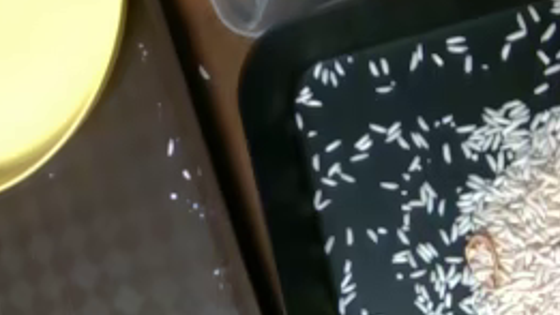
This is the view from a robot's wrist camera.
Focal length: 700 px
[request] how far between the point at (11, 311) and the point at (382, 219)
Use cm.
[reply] roughly 17.6 cm
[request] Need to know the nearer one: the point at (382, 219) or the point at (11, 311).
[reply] the point at (382, 219)
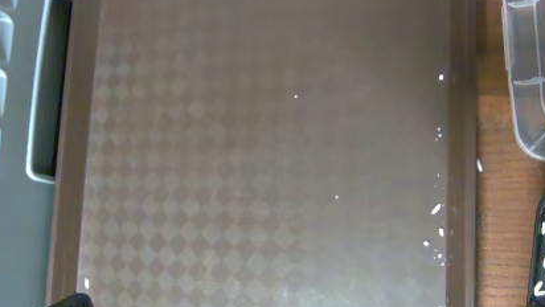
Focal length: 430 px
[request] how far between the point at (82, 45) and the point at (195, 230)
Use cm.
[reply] roughly 18.0 cm
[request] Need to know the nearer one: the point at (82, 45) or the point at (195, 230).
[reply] the point at (195, 230)
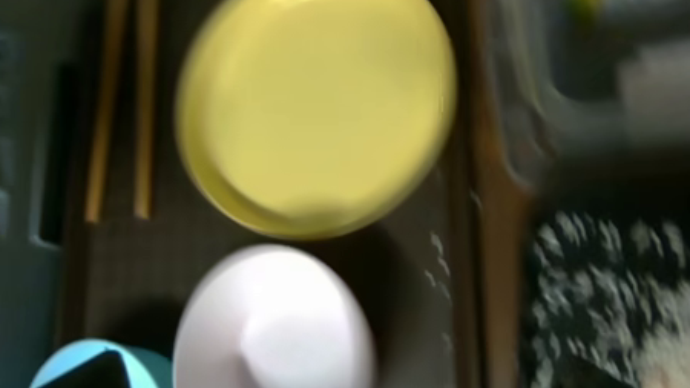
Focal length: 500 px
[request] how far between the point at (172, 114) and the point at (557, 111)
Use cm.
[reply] roughly 26.3 cm
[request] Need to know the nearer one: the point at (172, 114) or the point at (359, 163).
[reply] the point at (359, 163)
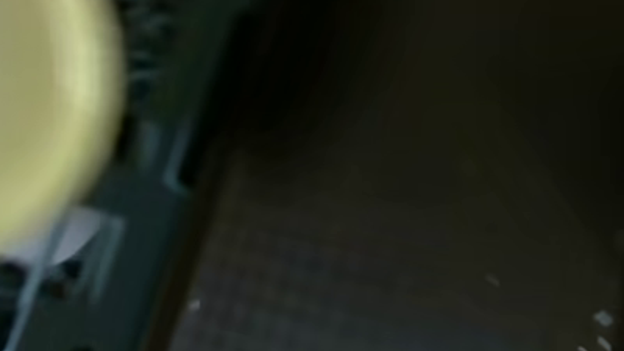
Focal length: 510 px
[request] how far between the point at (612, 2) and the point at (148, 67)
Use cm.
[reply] roughly 29.3 cm
